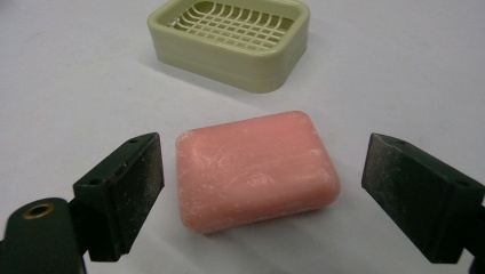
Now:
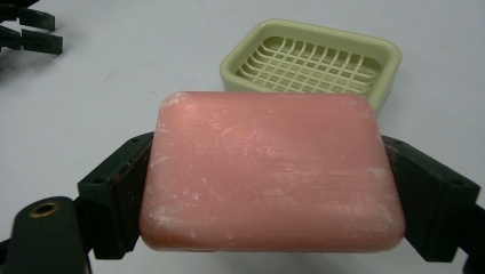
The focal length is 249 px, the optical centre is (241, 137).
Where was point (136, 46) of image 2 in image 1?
[68, 11]
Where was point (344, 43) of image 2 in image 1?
[266, 6]
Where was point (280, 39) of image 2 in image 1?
[211, 4]
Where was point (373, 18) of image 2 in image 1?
out of view
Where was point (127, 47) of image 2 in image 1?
[58, 12]
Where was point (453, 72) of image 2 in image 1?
[355, 36]
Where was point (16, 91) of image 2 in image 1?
out of view
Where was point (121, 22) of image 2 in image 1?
out of view
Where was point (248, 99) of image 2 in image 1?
moved
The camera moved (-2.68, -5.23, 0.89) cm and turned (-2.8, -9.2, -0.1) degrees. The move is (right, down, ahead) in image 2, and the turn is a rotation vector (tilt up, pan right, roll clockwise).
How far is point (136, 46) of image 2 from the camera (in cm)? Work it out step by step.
Match in image 1: (68, 11)
Lens distortion: small
Without the rotation = (68, 11) rotated by (2.8, 9.2, 0.1) degrees = (119, 7)
Parallax in y = 7 - 46 = -39 px
Pixels from centre = 7 - 137 = -130 px
Depth = (focal length · move down - pixels from centre · move ahead) / parallax = (249 · (-5.23) - (-130) · 0.89) / (-39) = (-1302.27 - (-115.7)) / (-39) = -1186.57 / (-39) = 30.4 cm
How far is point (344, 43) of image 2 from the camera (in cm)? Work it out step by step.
Match in image 1: (266, 6)
Lens distortion: small
Without the rotation = (266, 6) rotated by (2.8, 9.2, 0.1) degrees = (309, -14)
Parallax in y = -14 - 43 = -57 px
Pixels from centre = -14 - 137 = -151 px
Depth = (focal length · move down - pixels from centre · move ahead) / parallax = (249 · (-5.23) - (-151) · 0.89) / (-57) = (-1302.27 - (-134.39)) / (-57) = -1167.88 / (-57) = 20.5 cm
